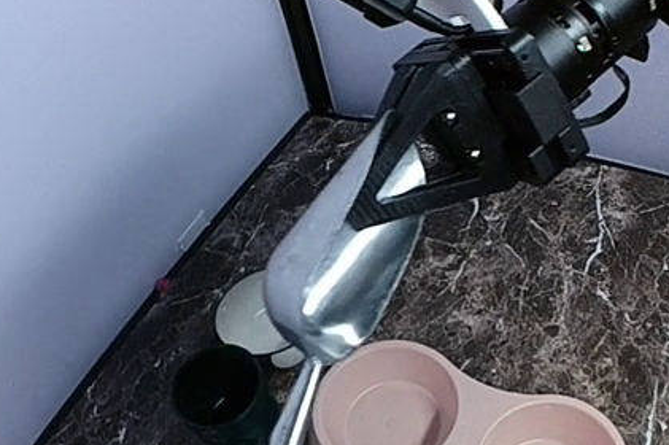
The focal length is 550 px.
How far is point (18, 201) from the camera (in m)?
0.53
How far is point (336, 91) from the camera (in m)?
0.92
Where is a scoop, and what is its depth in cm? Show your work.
Position in the image: (334, 275)
Edges: (266, 285), (365, 339)
Span in the image = √((365 - 266)² + (339 - 285)²) = 113 px
Actual span ≈ 4.9 cm
Depth = focal length · actual span / span in the image = 550 · 4.9 / 113 = 23.8 cm
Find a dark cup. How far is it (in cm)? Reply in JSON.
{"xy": [210, 386], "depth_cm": 52.9}
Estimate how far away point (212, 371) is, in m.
0.52
